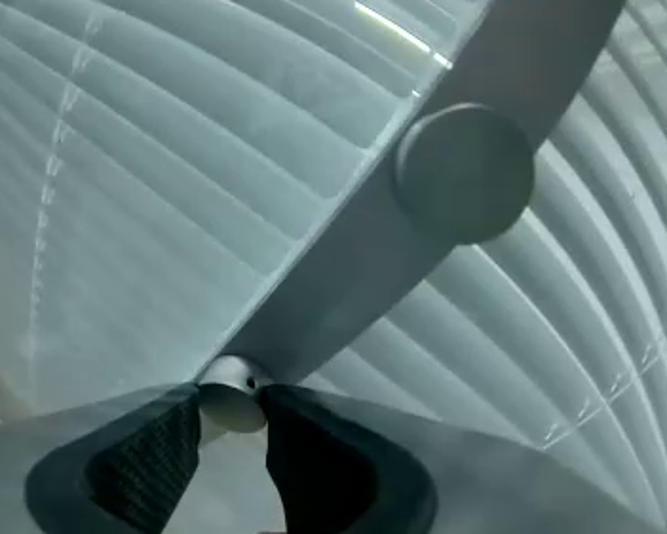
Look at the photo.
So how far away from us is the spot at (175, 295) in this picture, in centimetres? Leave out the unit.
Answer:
13.2
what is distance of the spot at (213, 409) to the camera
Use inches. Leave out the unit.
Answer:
3.9
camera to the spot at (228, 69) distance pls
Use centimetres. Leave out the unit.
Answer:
9.0
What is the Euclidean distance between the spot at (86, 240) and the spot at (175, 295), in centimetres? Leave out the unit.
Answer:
6.8
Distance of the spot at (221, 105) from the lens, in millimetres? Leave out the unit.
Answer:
96
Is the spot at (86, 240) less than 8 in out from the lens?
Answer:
Yes.
